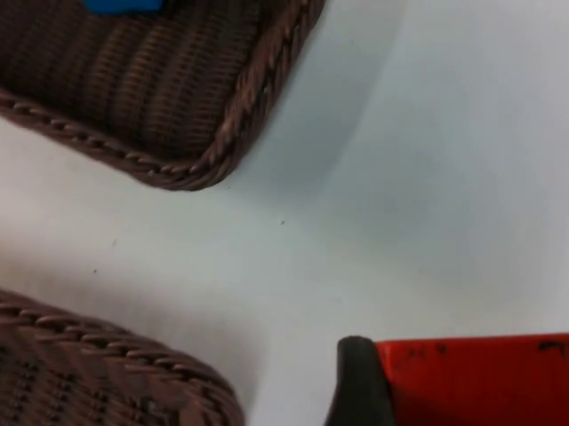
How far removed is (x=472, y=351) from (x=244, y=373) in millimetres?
235

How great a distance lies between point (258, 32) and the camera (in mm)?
360

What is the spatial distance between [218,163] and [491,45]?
0.219 meters

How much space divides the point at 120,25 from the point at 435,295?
270mm

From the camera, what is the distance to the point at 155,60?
35.7 cm

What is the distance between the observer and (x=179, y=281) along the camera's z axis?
0.335m

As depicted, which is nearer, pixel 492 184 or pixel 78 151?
pixel 78 151

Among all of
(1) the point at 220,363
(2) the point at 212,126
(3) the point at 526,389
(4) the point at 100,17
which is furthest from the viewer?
(4) the point at 100,17

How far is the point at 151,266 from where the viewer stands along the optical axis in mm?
338

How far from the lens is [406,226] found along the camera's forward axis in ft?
1.121

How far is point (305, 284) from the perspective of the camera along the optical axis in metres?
0.333

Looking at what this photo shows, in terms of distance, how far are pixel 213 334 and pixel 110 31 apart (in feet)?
0.696

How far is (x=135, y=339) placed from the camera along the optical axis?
0.265 meters

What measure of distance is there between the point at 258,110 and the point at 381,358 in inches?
8.47

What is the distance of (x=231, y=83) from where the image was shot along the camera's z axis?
1.151 feet

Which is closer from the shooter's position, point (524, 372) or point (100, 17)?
point (524, 372)

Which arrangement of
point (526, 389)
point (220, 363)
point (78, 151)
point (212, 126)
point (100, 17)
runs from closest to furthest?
point (526, 389), point (78, 151), point (220, 363), point (212, 126), point (100, 17)

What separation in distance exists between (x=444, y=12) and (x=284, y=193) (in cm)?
17.4

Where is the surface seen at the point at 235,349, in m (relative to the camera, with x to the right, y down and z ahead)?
(-0.029, 0.072, 0.324)

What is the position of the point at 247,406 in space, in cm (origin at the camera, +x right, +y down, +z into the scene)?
(-2.1, 10.4, 31.5)

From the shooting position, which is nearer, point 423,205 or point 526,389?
point 526,389

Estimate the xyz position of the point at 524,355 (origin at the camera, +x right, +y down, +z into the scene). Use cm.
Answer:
(4.4, 2.3, 9.9)

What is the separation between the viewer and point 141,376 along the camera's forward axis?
0.864 feet
